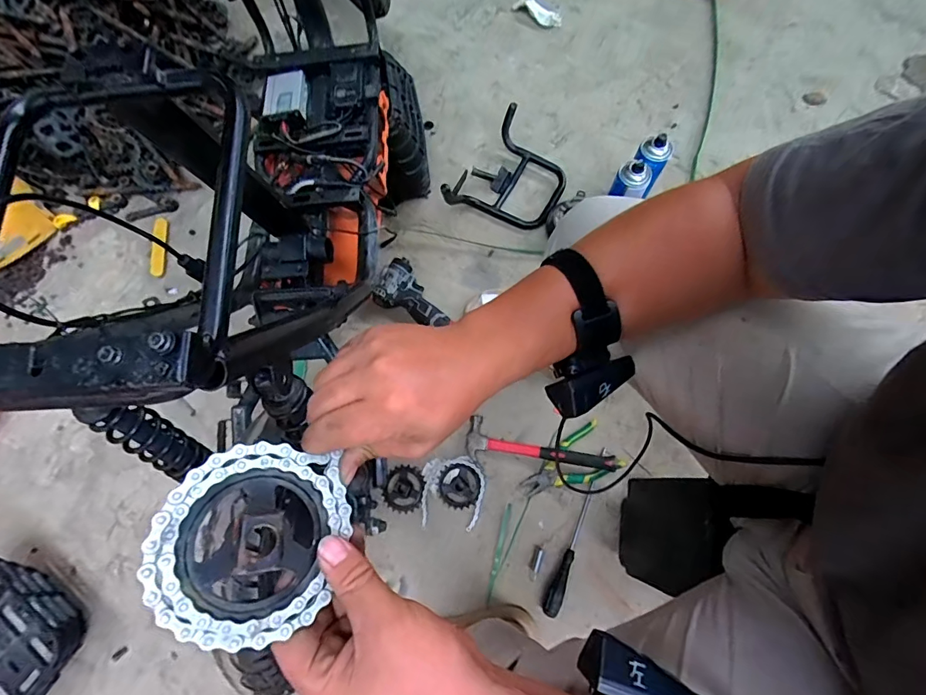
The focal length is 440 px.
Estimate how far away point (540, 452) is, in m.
0.809
